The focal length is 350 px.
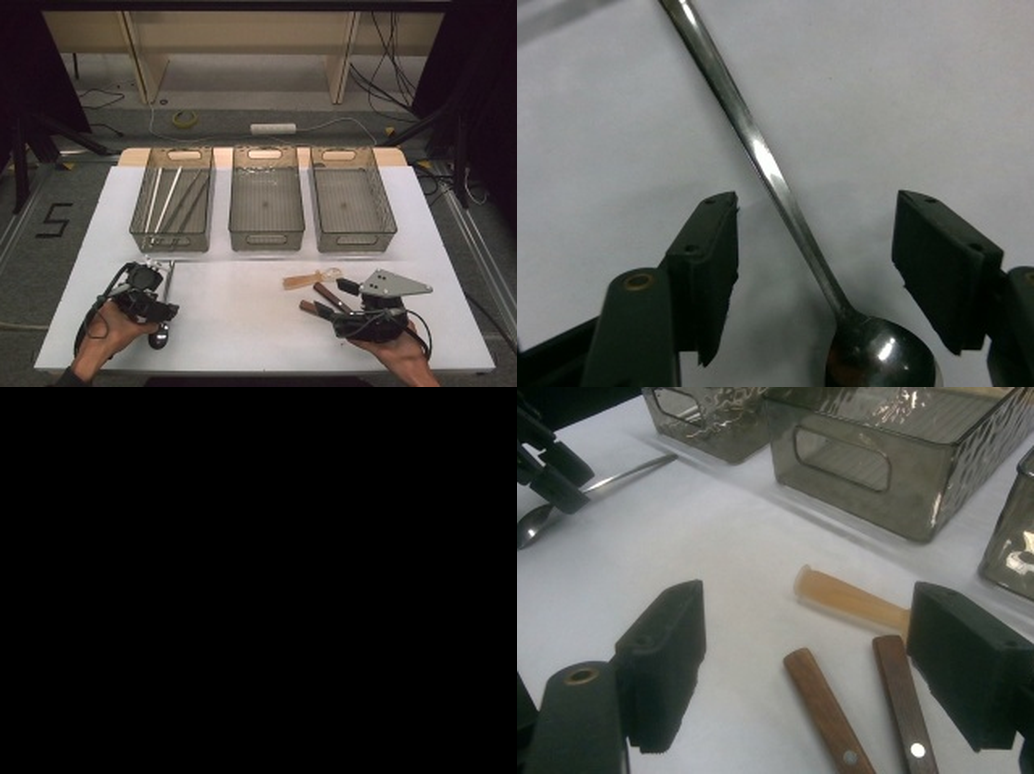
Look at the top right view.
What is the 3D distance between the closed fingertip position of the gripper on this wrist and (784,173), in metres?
0.019

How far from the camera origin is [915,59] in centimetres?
12.4

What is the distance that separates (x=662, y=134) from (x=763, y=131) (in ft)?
0.112

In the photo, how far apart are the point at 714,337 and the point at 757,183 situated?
0.059m

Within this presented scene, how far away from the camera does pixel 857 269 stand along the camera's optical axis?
118 millimetres

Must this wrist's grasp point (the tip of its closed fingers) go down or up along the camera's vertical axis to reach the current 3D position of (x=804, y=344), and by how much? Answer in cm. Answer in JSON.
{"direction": "down", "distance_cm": 4.3}

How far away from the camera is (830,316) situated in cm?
11.7

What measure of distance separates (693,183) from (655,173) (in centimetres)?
1.3

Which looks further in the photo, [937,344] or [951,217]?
[937,344]

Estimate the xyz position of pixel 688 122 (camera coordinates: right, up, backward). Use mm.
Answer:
(-29, 24, -121)

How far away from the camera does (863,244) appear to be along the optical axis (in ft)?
0.390

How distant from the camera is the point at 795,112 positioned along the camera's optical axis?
0.122 meters

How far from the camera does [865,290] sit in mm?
118

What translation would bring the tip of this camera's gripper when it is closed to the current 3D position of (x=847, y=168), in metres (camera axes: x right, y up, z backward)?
(0.011, 0.016, -0.008)

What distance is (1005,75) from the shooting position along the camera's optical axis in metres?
0.124

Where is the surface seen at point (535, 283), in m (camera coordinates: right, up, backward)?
(-0.078, -0.029, -0.117)

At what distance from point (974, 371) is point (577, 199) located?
0.466 feet

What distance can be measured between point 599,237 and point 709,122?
0.175ft

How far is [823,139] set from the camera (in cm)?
12.1

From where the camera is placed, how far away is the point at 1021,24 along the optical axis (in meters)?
0.125

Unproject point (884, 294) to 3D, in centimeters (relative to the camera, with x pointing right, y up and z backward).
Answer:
(3.7, -3.4, -11.8)

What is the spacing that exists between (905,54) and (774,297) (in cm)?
9.7

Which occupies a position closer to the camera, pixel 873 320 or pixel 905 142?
pixel 873 320

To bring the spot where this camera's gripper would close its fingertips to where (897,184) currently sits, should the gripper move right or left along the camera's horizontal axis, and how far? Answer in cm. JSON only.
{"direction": "right", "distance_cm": 2.9}

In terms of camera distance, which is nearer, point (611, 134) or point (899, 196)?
point (899, 196)
